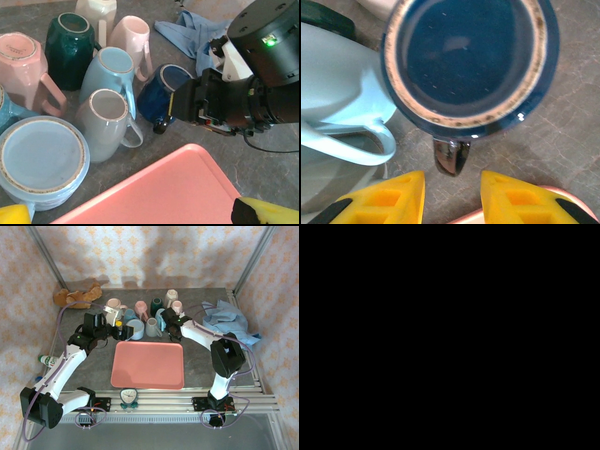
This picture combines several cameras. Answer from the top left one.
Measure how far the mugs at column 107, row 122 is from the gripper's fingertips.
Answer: 189 mm
